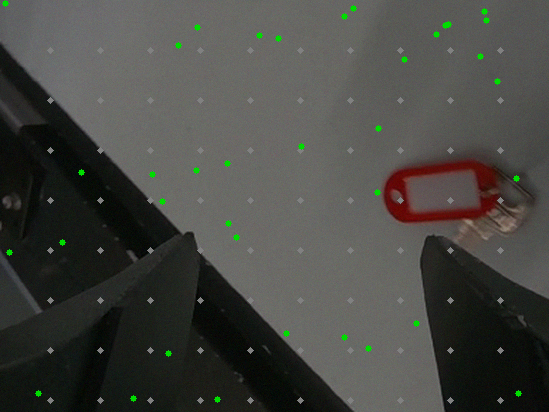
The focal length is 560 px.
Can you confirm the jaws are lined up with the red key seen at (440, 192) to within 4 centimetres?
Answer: Nope.
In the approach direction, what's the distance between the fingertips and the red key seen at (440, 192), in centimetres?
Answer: 5.1 centimetres.
